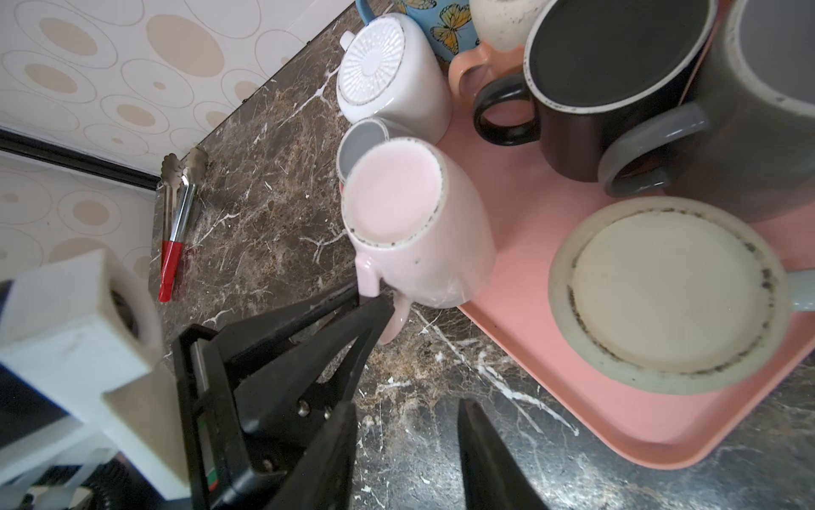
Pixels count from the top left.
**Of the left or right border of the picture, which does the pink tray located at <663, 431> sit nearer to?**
Right.

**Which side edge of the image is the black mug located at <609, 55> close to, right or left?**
Right.

